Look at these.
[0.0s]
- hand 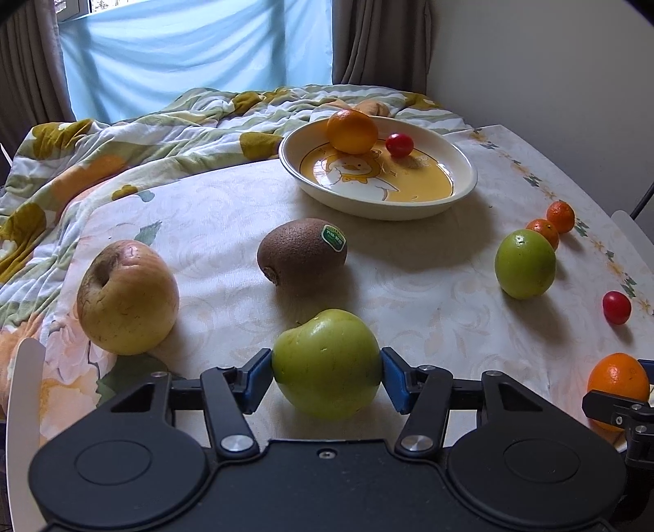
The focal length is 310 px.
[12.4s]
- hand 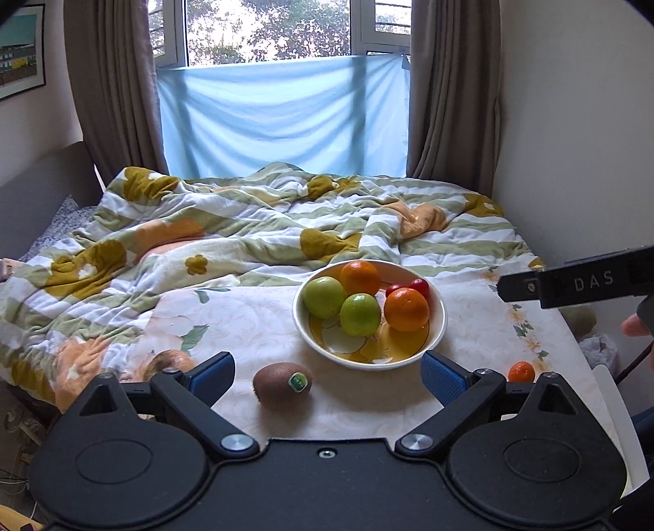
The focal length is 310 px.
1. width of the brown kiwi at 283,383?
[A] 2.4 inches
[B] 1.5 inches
A
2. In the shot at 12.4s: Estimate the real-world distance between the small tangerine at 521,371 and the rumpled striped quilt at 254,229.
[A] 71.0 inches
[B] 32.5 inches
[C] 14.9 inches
B
